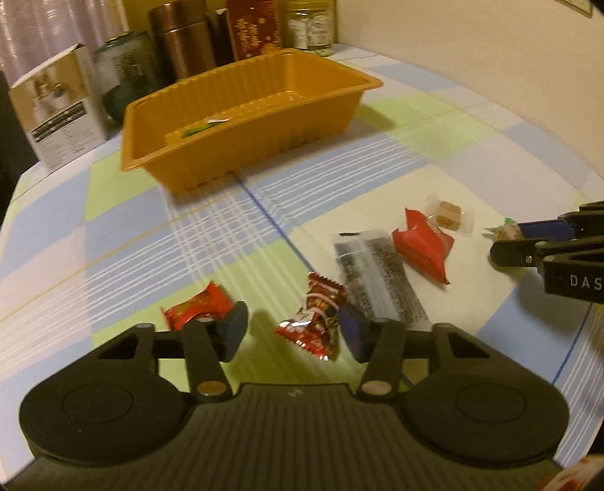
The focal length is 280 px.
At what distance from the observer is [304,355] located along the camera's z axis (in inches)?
6.27

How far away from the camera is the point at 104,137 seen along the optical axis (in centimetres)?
37.9

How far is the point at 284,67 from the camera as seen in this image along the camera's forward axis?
0.38m

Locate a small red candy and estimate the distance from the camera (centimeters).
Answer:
(198, 310), 16.5 centimeters

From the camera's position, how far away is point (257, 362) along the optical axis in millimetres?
159

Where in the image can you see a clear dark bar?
(381,281)

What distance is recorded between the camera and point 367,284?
6.25 inches

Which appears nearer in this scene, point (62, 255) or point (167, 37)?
point (62, 255)

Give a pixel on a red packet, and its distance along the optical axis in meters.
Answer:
(422, 246), 0.162 meters

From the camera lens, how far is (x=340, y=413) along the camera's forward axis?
2.05 inches

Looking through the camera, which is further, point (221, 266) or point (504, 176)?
point (504, 176)

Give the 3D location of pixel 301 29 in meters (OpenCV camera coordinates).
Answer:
(0.015, -0.451, 0.485)

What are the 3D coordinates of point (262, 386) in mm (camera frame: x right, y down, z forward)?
(-8, 36, 61)

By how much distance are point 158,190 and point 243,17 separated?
1.264 ft

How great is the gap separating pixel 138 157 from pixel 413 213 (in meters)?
0.25

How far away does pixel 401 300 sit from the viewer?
152 millimetres

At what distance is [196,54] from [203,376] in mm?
527

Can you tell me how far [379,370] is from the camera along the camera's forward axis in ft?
0.22

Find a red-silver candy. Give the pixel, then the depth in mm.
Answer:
(315, 321), 156 mm

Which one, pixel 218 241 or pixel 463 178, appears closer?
pixel 218 241

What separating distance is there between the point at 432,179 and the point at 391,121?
4.82 inches

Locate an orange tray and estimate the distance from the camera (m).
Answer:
(234,166), 0.274 m
